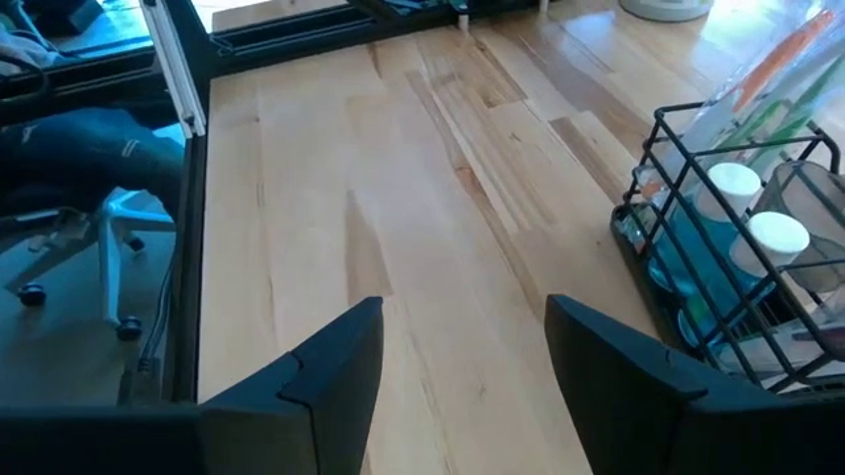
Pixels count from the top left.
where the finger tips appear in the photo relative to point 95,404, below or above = above
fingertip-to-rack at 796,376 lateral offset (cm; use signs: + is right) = +13.5
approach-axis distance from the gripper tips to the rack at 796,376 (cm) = 4.2
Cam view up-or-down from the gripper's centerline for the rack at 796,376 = down
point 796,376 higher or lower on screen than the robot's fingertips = lower
